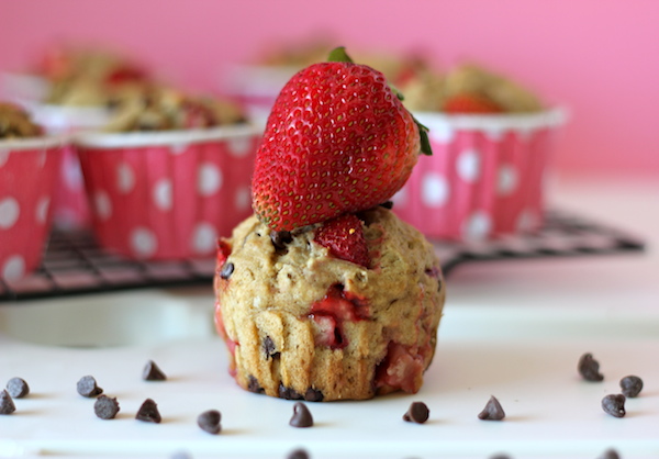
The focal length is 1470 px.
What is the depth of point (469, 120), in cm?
48.9
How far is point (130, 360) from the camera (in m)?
0.404
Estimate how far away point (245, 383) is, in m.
0.377
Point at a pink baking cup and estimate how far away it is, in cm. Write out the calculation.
Position in the image: (167, 189)
Endpoints: (90, 198), (250, 178)
Apparent size = sqrt((250 - 90)^2 + (198 - 178)^2) = 161 px
Real size ≈ 5.3 cm
Depth = focal length * real size / apparent size = 1470 * 5.3 / 161 = 48.4 cm
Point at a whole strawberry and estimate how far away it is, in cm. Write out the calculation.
Position in the image: (333, 145)
Endpoints: (263, 220), (388, 86)
Apparent size = sqrt((388 - 263)^2 + (220 - 86)^2) = 183 px
Real size ≈ 4.5 cm
Depth = focal length * real size / apparent size = 1470 * 4.5 / 183 = 36.1 cm
